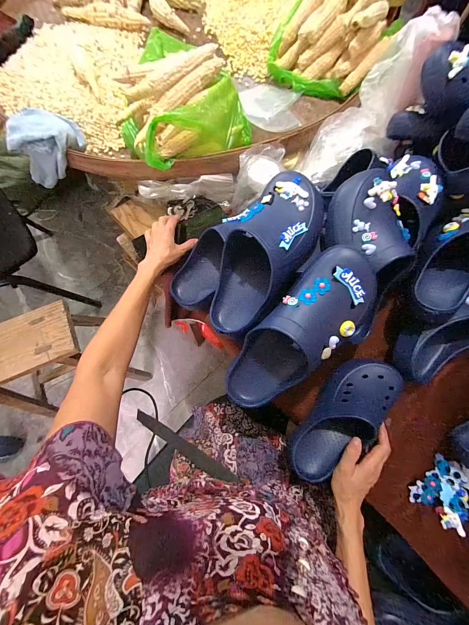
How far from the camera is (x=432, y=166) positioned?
19.31 inches

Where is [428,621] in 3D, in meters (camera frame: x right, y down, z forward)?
(0.385, 0.616, 0.504)

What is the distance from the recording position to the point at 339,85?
0.700 meters

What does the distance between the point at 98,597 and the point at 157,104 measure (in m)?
0.703

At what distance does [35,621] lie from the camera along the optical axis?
125mm

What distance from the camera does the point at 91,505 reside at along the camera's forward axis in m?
0.194

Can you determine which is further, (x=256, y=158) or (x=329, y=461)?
(x=256, y=158)

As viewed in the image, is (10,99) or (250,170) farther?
(10,99)

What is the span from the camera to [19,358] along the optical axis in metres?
0.689

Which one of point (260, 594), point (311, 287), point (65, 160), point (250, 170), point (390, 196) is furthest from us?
point (65, 160)

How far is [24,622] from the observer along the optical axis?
12.3 centimetres

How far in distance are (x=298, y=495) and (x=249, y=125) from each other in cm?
82.7

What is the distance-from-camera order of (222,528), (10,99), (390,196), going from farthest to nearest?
1. (10,99)
2. (390,196)
3. (222,528)

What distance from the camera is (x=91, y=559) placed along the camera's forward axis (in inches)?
6.25

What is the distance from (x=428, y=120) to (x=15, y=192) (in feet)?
5.963

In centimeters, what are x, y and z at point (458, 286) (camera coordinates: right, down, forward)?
(39.0, -4.6, 44.0)

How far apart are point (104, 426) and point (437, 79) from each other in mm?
824

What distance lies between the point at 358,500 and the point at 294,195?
1.659 ft

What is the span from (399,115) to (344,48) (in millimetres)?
284

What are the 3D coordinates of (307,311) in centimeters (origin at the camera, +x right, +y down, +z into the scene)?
(11.1, -0.1, 38.8)

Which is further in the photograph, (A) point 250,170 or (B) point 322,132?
(B) point 322,132

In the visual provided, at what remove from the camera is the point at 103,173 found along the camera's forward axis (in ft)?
1.946

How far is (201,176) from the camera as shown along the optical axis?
0.589 metres
